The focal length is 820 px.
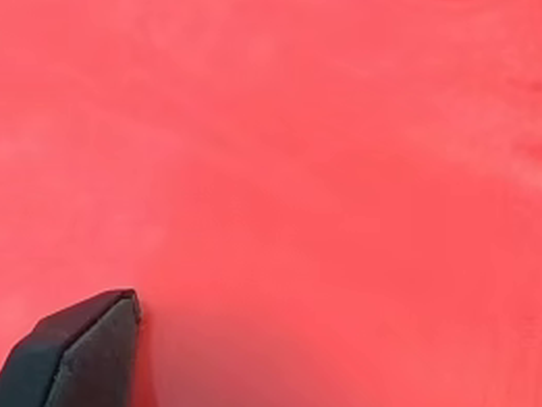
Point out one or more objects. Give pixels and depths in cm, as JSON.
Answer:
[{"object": "paddle", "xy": [190, 202], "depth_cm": 13.7}]

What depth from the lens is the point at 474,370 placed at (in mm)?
118

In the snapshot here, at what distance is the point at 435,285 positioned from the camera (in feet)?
0.411

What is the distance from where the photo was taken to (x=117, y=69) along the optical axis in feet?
0.501

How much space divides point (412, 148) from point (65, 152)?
0.194ft

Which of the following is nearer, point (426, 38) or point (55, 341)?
point (55, 341)

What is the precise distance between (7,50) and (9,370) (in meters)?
0.080

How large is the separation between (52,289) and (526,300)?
73 millimetres

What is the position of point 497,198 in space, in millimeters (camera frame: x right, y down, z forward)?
(37, -1, 132)

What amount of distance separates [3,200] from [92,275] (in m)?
0.022

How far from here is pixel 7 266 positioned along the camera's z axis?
0.132 metres

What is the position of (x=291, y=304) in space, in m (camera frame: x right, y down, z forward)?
(0.003, 0.016, 0.126)

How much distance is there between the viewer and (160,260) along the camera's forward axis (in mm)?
131

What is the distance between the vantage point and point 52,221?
136mm

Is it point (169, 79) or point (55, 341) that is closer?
point (55, 341)

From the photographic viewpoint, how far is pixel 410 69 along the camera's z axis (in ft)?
0.487

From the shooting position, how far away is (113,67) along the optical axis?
0.153 m
